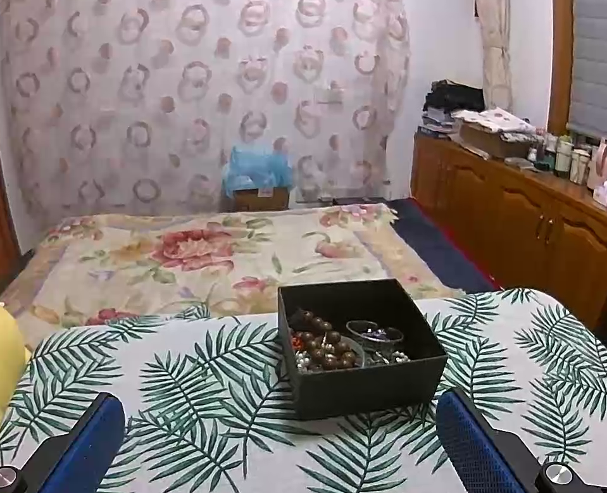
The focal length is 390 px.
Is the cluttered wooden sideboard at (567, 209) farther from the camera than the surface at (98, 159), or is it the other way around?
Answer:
The surface at (98, 159)
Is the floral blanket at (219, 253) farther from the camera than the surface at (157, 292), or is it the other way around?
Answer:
The floral blanket at (219, 253)
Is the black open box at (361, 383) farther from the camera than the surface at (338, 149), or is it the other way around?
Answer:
The surface at (338, 149)
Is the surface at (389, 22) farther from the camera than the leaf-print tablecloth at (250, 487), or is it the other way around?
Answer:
The surface at (389, 22)
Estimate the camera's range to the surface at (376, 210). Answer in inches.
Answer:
Around 62.1 inches
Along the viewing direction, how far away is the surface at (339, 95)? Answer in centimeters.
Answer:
Around 209.2 centimeters
